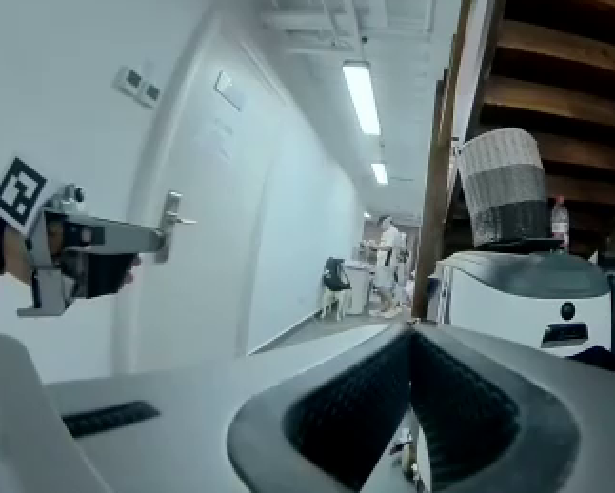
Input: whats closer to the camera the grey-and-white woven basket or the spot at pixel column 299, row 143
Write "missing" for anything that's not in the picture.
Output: The grey-and-white woven basket.
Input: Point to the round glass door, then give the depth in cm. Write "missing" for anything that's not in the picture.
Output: missing
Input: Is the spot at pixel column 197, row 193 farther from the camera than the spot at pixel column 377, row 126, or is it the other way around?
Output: The spot at pixel column 377, row 126.
